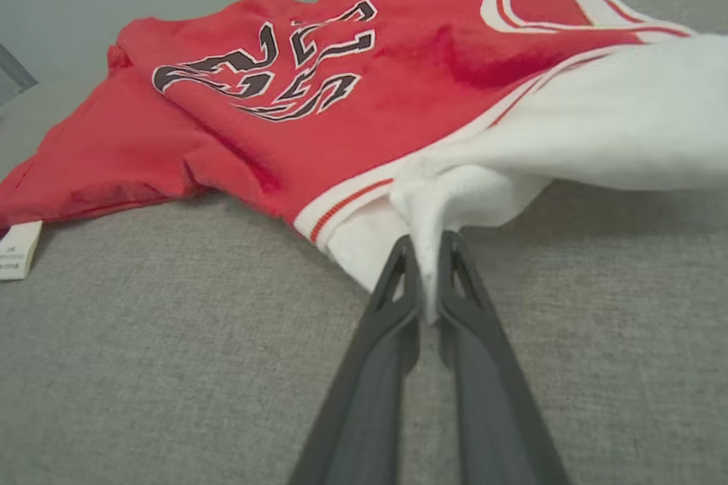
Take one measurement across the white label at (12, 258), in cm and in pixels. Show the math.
Real span ~ 3.0 cm
Edge pixels: (6, 280), (22, 223)
Span in pixels = sqrt((22 - 6)**2 + (280 - 223)**2) = 59 px
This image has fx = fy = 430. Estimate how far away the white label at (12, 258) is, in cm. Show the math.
Depth = focal length * real span / span in pixels = 430 * 3.0 / 59 = 21.9 cm
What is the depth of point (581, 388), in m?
0.110
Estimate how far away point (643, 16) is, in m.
0.204
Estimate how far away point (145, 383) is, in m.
0.149
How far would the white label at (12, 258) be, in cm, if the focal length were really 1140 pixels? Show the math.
Depth = focal length * real span / span in pixels = 1140 * 3.0 / 59 = 58.0 cm
